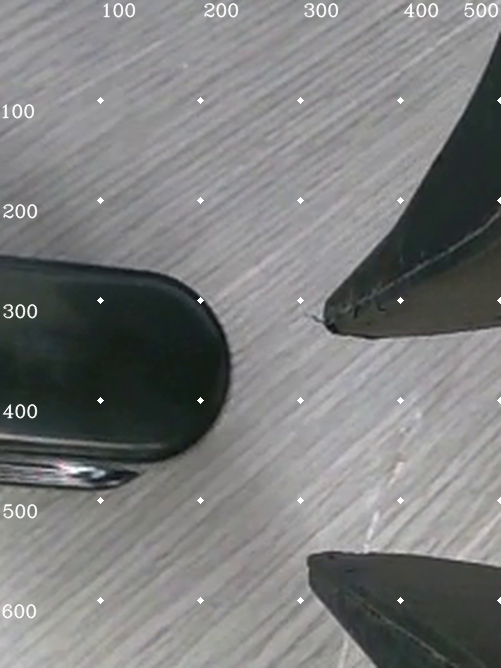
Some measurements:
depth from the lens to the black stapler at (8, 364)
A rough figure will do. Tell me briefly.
12 centimetres or so.
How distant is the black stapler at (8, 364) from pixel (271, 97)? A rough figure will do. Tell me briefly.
It comes to 12 centimetres.
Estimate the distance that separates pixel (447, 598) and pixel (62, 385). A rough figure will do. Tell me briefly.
Estimated: 6 centimetres.
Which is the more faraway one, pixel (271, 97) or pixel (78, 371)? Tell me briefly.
I think pixel (271, 97).
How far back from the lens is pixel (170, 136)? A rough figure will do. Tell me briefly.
It's 20 centimetres away.
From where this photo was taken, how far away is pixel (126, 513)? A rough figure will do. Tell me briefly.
19 centimetres, roughly.
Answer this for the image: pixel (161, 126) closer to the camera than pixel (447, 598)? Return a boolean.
False
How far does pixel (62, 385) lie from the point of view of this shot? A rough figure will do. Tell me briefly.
Roughly 12 centimetres from the viewpoint.
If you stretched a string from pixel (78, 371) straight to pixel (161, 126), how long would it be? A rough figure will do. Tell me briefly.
Just about 10 centimetres.
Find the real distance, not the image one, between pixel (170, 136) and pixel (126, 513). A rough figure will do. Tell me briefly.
Around 8 centimetres.
